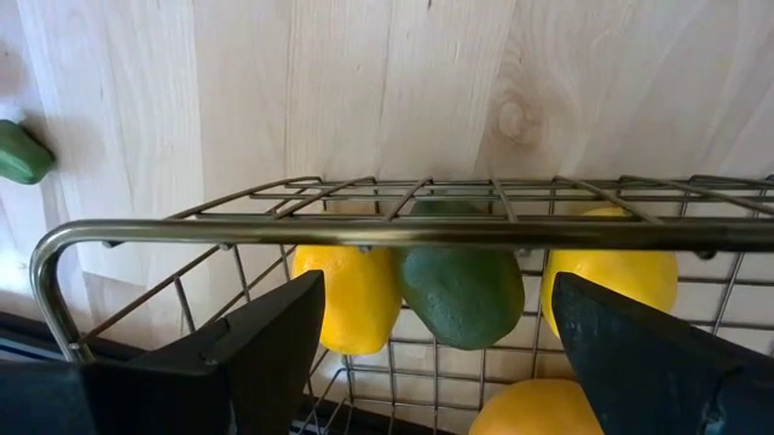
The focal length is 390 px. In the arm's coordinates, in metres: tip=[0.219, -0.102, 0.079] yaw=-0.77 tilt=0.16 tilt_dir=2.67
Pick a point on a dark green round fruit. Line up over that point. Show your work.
Dark green round fruit: at (461, 282)
Where the gripper would land: (439, 189)
Gap right in the picture ≈ 0.011 m
Gap up in the picture ≈ -0.024 m
Picture right, in the arm's axes = (cos(yaw), sin(yaw)) = (cos(-0.77), sin(-0.77)) = (0.718, -0.696)
Picture up, in the arm's axes = (-sin(yaw), cos(yaw)) = (0.696, 0.718)
Move = gap right * picture right + gap up * picture up = 0.011 * (0.718, -0.696) + (-0.024) * (0.696, 0.718) = (-0.009, -0.025) m
Goal = tip + move = (0.219, -0.102) + (-0.009, -0.025) = (0.210, -0.127) m
Distance to move = sqrt((-0.009)^2 + (-0.025)^2) = 0.027 m
Lined up before the move (within 0.02 m)? 0.027 >= 0.02, so no
